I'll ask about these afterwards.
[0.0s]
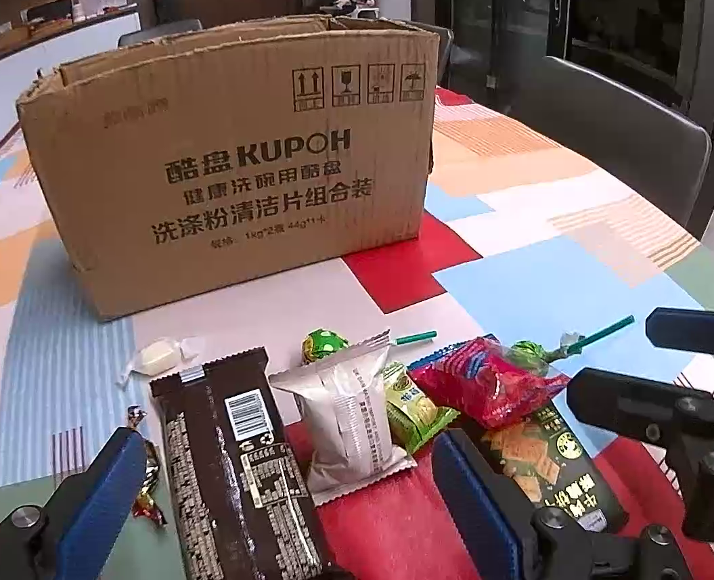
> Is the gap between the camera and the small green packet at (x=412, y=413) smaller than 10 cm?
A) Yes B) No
B
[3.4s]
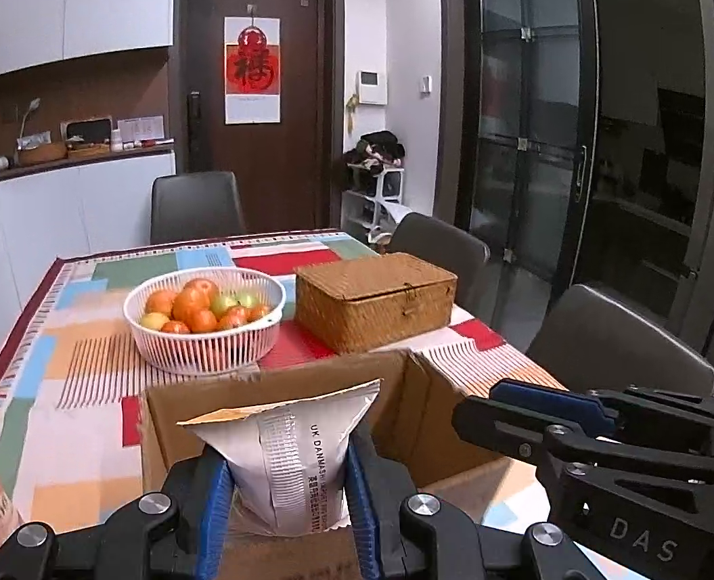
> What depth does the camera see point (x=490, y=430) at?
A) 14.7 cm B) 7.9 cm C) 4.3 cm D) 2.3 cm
A
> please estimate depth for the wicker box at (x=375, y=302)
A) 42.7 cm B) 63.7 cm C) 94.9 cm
B
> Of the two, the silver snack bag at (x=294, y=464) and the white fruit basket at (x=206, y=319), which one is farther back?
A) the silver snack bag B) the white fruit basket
B
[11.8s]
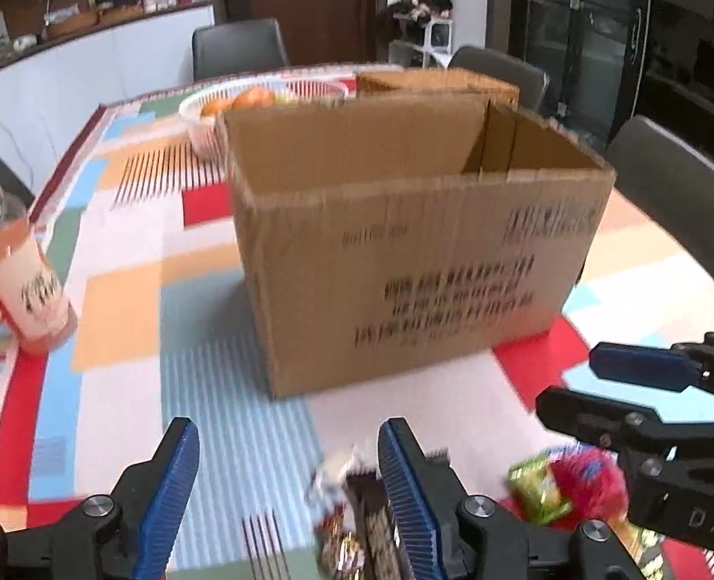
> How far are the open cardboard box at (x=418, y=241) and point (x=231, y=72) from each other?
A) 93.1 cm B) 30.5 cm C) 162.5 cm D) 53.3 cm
C
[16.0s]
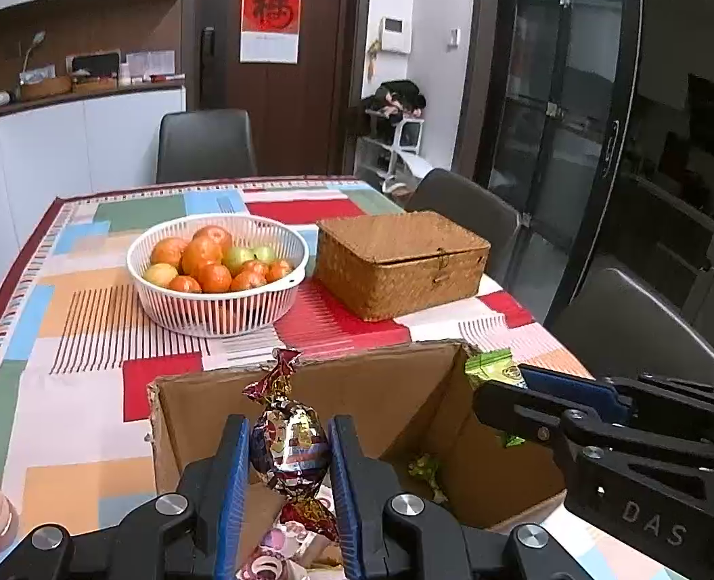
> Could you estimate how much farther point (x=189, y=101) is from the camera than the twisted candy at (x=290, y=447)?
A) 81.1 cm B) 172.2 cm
B
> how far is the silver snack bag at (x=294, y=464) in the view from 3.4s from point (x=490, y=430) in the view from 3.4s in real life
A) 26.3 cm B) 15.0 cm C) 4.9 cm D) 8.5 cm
D
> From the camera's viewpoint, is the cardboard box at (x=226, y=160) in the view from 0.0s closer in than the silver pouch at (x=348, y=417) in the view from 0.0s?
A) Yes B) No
B
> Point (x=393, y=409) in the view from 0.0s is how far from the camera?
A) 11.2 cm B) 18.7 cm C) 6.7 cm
B
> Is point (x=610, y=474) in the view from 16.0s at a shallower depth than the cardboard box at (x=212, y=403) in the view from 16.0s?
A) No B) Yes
B
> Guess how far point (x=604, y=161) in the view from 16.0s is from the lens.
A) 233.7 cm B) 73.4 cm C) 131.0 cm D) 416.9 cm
C
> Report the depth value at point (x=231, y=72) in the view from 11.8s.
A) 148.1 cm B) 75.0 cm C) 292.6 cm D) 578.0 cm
A
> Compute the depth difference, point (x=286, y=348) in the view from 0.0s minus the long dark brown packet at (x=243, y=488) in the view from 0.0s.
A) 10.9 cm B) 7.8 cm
B
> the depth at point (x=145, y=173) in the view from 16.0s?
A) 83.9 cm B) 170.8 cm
B
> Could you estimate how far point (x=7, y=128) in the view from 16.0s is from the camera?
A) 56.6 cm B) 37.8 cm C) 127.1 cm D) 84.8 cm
C
